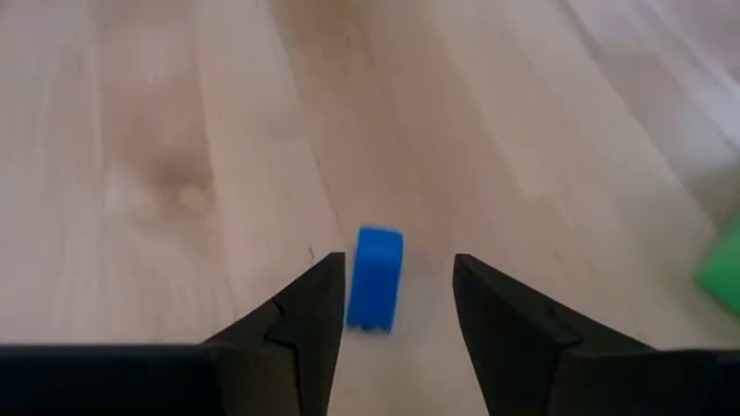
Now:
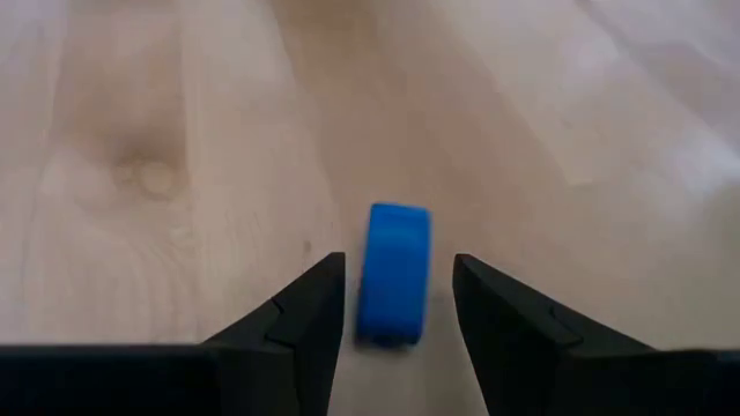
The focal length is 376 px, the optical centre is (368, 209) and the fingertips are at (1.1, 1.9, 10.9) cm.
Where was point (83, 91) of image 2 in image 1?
[122, 116]
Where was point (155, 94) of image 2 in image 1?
[182, 118]
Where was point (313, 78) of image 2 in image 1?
[315, 92]
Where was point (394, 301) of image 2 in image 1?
[374, 303]
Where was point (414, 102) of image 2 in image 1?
[400, 115]
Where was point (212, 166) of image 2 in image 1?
[234, 186]
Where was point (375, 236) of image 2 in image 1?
[361, 253]
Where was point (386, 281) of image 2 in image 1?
[368, 291]
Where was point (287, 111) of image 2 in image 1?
[293, 128]
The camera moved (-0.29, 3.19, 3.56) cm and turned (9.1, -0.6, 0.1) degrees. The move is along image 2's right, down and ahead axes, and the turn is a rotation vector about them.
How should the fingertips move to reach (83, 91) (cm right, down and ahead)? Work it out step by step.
Same point in image 1: (122, 116)
Lens distortion: small
With the camera's turn undone = (122, 116) rotated by (-9.1, 0.6, -0.1) degrees = (134, 178)
Parallax in y = 178 − 91 = 87 px
Pixels from centre = 178 − 209 = -31 px
Depth = (focal length × move down − pixels from centre × move ahead) ÷ parallax = (376 × 3.19 − (-31) × 3.56) ÷ 87 = (1199.44 − (-110.36)) ÷ 87 = 1309.8 ÷ 87 = 15.1 cm
Right of the camera ≈ -11.6 cm
Down from the camera ≈ -4.8 cm
From the fingertips = (right, down, depth) − fingertips = (-11.6, -4.8, 15.1) − (1.1, 1.9, 10.9) = (-12.7, -6.7, 4.2) cm
Is that point where the fingertips would close? no
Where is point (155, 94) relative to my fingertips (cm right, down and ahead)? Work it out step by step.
Same point in image 1: (182, 118)
Lens distortion: small
With the camera's turn undone = (182, 118) rotated by (-9.1, 0.6, -0.1) degrees = (191, 180)
Parallax in y = 180 − 94 = 86 px
Pixels from centre = 180 − 209 = -29 px
Depth = (focal length × move down − pixels from centre × move ahead) ÷ parallax = (376 × 3.19 − (-29) × 3.56) ÷ 86 = (1199.44 − (-103.24)) ÷ 86 = 1302.68 ÷ 86 = 15.1 cm
Right of the camera ≈ -8.7 cm
Down from the camera ≈ -4.7 cm
From the fingertips = (right, down, depth) − fingertips = (-8.7, -4.7, 15.1) − (1.1, 1.9, 10.9) = (-9.8, -6.6, 4.2) cm
Is that point where the fingertips would close? no
